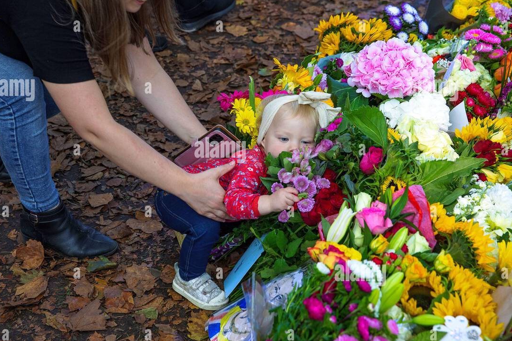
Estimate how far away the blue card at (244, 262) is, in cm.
225.5
